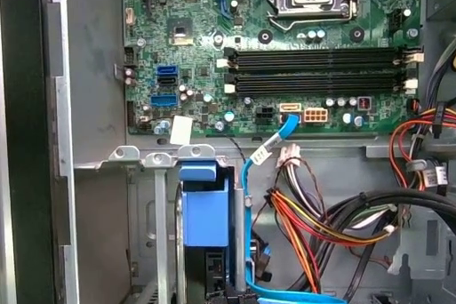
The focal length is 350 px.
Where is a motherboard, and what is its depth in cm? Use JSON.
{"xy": [240, 43], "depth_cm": 29.8}
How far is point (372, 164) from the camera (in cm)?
30.7
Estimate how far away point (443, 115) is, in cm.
25.3
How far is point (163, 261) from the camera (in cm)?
17.4
